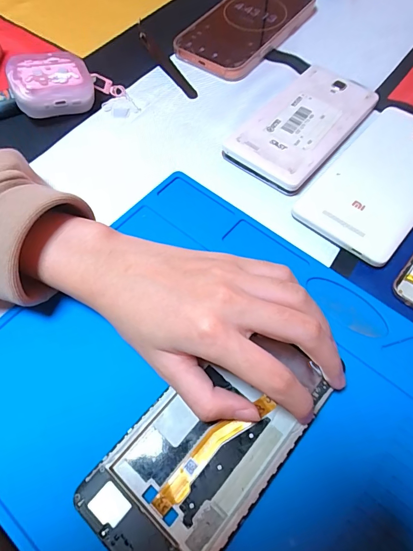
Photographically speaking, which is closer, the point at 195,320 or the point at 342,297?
the point at 195,320

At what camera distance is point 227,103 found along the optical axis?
327mm

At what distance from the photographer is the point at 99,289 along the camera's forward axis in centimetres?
20.1

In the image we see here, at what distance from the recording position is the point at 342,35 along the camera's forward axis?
1.254 ft

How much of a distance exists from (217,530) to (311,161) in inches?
9.74

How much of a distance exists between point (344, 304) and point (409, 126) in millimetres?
175

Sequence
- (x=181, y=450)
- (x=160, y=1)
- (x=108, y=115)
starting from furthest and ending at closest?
(x=160, y=1)
(x=108, y=115)
(x=181, y=450)

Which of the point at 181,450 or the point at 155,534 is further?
the point at 181,450

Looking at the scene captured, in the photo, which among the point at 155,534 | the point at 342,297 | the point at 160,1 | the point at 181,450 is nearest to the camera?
the point at 155,534

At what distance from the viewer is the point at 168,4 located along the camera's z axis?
1.359 feet

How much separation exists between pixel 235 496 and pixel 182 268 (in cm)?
12.0

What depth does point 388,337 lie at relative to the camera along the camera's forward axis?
22.1 cm

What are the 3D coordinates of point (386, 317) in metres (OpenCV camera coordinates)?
(0.113, 0.027, 0.227)

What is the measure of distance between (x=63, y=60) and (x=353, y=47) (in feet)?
0.94

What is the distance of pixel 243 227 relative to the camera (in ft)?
0.86

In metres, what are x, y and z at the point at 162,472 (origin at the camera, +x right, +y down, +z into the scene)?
(-0.023, 0.102, 0.186)

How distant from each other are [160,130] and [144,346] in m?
0.21

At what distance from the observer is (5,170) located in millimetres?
208

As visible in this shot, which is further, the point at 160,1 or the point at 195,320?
the point at 160,1

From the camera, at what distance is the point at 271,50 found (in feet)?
1.20

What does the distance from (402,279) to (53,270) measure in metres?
0.22

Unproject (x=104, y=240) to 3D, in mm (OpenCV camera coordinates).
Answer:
(-60, -20, 210)

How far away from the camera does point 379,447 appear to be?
0.19 meters
